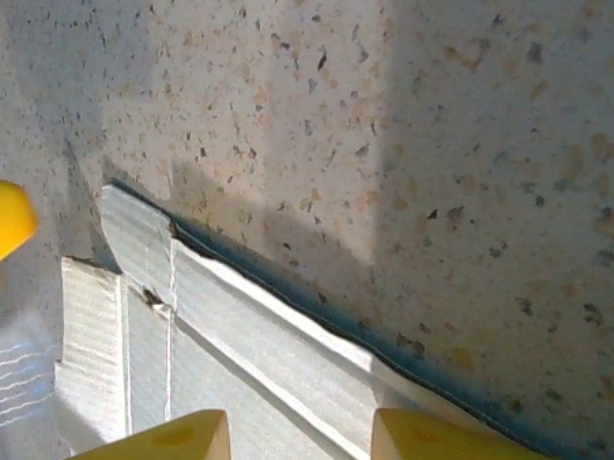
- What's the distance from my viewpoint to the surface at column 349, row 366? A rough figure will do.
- Maybe 10 cm.
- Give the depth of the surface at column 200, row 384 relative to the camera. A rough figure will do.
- Around 15 cm.
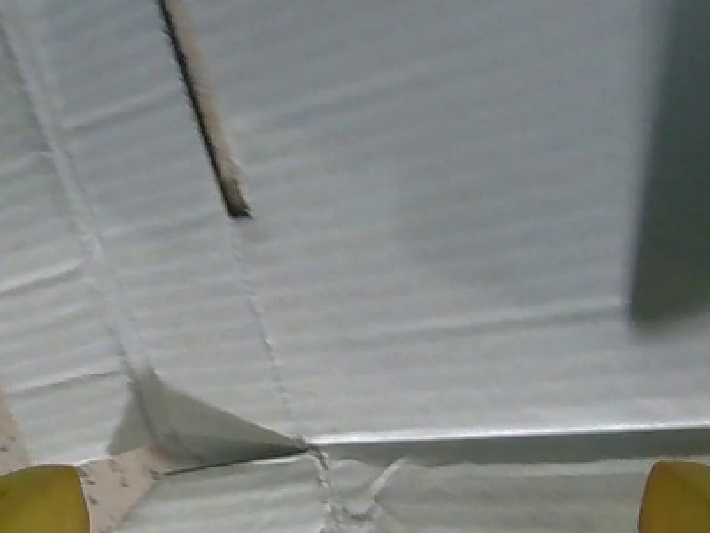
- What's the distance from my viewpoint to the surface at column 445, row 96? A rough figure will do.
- Maybe 10 cm.
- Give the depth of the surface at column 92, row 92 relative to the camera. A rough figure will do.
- Around 12 cm.
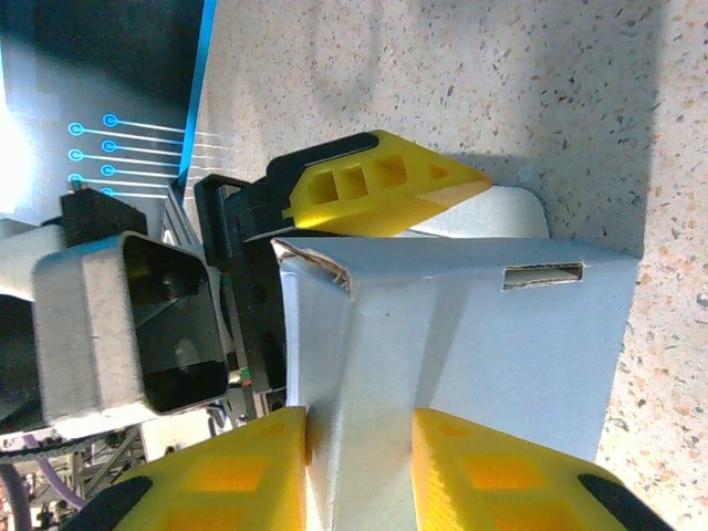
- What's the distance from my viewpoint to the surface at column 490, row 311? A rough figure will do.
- Maybe 10 cm.
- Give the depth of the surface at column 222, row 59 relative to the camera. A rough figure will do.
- Around 48 cm.
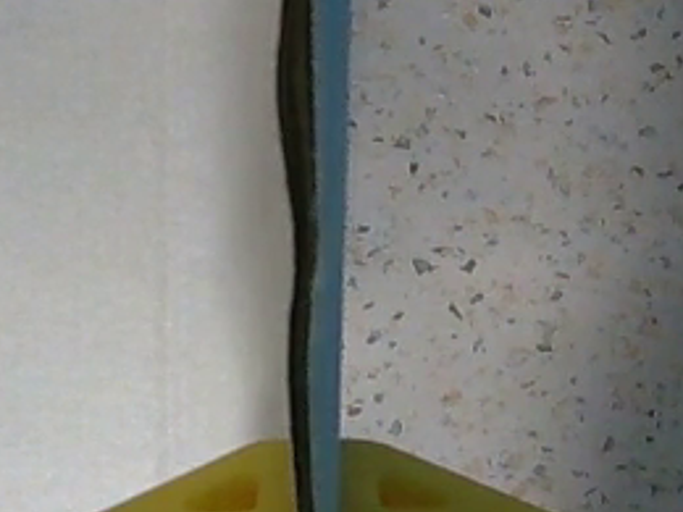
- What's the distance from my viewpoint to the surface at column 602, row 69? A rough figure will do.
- Maybe 21 cm.
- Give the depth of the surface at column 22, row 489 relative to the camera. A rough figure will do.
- Around 23 cm.
